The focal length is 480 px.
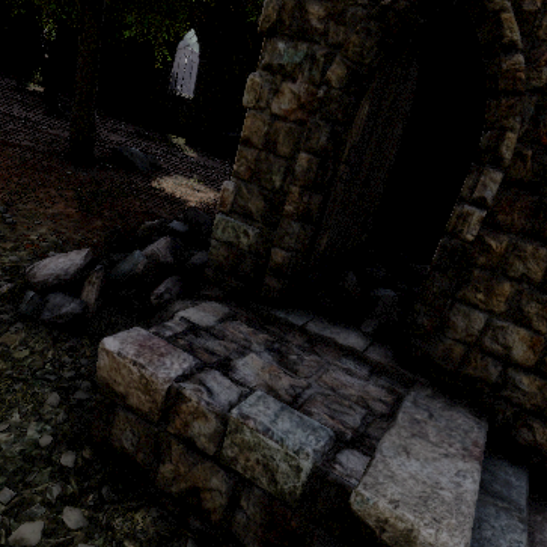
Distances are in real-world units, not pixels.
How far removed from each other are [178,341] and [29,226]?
4605 mm

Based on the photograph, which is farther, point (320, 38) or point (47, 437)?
point (320, 38)

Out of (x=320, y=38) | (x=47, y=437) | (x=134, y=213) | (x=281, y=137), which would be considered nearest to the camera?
(x=47, y=437)

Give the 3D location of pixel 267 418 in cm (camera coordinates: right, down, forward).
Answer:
(-5, 121, 391)

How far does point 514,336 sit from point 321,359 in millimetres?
2009

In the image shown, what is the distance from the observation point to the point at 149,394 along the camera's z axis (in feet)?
13.9

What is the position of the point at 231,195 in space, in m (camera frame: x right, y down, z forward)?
(-0.55, -0.97, 6.21)

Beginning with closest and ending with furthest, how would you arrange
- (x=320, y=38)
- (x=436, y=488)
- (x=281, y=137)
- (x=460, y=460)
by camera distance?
(x=436, y=488), (x=460, y=460), (x=320, y=38), (x=281, y=137)

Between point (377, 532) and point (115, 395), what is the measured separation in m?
2.59

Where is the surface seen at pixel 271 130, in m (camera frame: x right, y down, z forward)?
(-0.03, -1.68, 5.88)

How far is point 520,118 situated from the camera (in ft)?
15.4

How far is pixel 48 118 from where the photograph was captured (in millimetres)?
15549

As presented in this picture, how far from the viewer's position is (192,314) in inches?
219

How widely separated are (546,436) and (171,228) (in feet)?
19.7

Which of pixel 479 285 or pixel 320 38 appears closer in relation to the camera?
pixel 479 285

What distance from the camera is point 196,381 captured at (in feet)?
14.0

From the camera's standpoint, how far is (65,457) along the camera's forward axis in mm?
4596

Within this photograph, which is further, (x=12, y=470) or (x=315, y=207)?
(x=315, y=207)

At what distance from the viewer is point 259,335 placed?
5.57 metres

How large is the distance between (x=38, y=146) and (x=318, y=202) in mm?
8326

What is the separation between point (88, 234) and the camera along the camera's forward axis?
8.22 m

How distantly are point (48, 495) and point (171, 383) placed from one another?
157 centimetres

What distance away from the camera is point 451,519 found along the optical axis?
3.43 m
